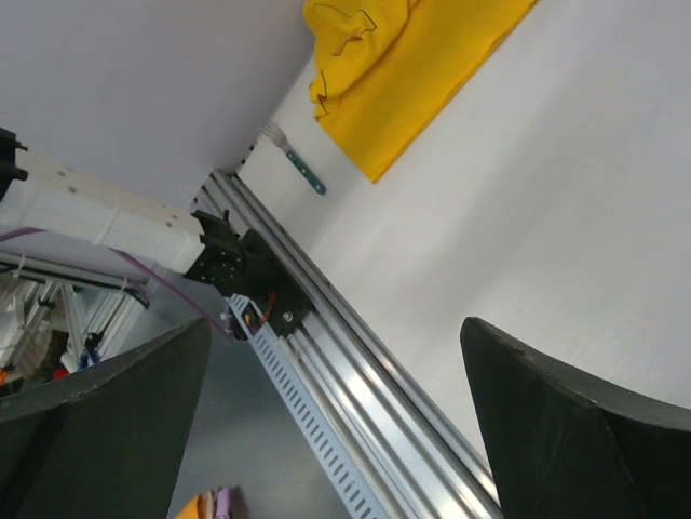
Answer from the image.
Of pixel column 29, row 205 and pixel column 82, row 366, which is a longer way from the camera? Pixel column 82, row 366
Of pixel column 446, row 227 and pixel column 80, row 500, which is a longer way from the camera? Pixel column 446, row 227
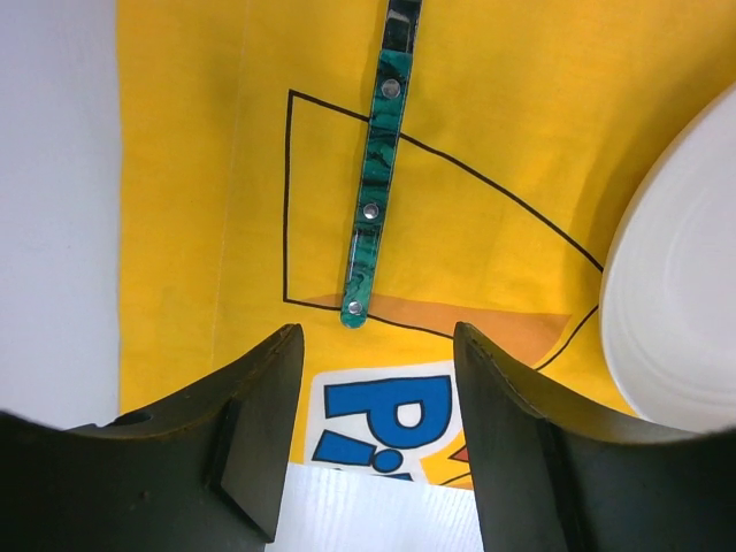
Of pixel column 176, row 108 and pixel column 439, row 478, which is a longer way from the camera? Pixel column 439, row 478
Of pixel column 123, row 430 and pixel column 475, row 152, which is a longer way from the camera? Pixel column 475, row 152
